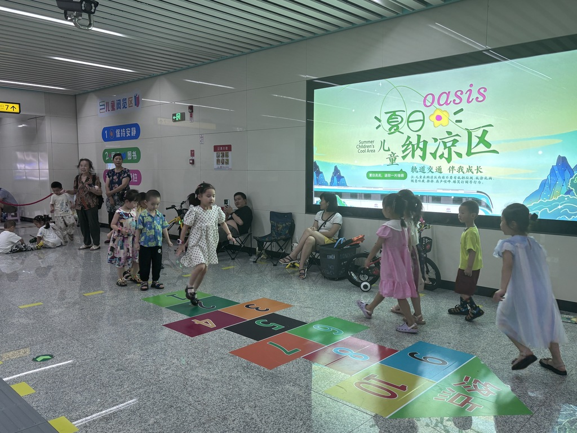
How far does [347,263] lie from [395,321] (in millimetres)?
1641

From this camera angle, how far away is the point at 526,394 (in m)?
3.14

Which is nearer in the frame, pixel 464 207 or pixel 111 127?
pixel 464 207

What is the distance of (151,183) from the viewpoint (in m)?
10.6

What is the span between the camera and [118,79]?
10.6 m

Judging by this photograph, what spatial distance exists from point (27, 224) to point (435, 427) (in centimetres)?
1340

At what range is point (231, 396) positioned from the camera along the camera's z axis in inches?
123

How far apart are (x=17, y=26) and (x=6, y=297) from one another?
13.0ft

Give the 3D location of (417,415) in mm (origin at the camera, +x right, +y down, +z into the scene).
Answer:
(825, 1276, 2877)

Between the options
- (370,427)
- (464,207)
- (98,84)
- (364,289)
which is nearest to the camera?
(370,427)

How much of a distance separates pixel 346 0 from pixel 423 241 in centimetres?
324

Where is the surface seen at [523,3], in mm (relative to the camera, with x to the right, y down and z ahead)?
(2669, -2413, 5094)

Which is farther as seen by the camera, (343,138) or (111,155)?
(111,155)

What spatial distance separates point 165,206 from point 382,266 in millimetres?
6916

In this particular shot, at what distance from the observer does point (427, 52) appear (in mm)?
5934

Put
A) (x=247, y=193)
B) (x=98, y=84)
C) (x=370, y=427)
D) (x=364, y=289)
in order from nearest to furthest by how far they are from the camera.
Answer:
1. (x=370, y=427)
2. (x=364, y=289)
3. (x=247, y=193)
4. (x=98, y=84)

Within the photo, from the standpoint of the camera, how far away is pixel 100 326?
4.57 meters

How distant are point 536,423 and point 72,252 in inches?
324

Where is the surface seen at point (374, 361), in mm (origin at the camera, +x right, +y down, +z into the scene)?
(712, 1202, 3721)

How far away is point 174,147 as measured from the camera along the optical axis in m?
9.82

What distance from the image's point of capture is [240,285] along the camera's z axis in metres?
6.22

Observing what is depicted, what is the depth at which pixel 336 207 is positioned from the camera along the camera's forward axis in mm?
6863

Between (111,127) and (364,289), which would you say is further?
(111,127)
